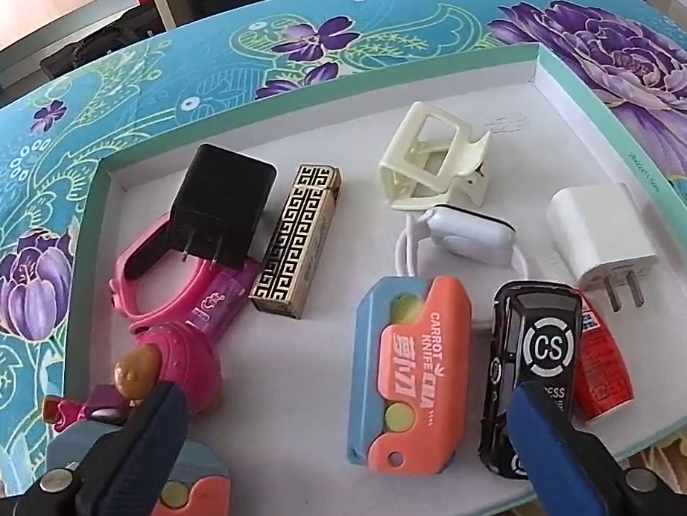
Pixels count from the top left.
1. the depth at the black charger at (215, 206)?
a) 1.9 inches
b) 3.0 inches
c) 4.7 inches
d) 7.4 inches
d
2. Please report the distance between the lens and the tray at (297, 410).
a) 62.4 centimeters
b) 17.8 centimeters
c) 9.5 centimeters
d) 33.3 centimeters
b
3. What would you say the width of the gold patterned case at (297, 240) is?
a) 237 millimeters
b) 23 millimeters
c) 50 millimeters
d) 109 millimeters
b
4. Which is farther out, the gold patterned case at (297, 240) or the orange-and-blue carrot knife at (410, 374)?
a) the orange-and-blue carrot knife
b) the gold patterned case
b
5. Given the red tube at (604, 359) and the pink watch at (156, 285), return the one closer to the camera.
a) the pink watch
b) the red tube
b
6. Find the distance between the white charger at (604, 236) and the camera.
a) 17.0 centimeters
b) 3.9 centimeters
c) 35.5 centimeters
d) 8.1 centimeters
a
